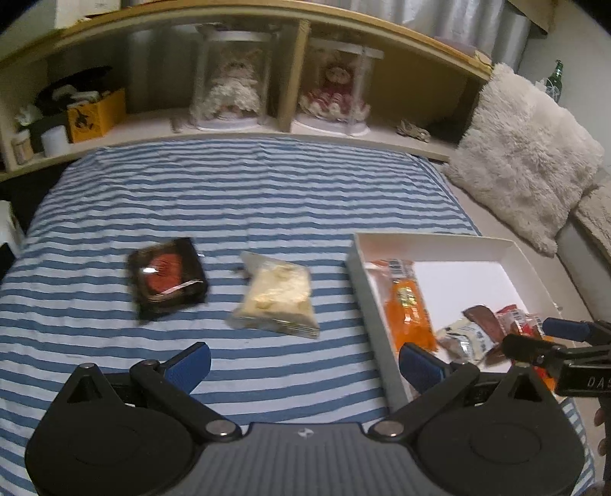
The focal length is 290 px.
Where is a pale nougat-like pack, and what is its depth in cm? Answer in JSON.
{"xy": [277, 296], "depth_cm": 27.8}
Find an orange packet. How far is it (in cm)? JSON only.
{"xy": [407, 309], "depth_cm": 29.4}
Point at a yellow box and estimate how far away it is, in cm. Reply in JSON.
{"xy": [96, 115], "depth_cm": 42.6}
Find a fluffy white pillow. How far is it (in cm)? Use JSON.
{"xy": [523, 153], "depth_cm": 44.1}
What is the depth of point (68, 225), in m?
0.285
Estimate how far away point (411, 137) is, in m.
0.678
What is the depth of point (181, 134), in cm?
48.4
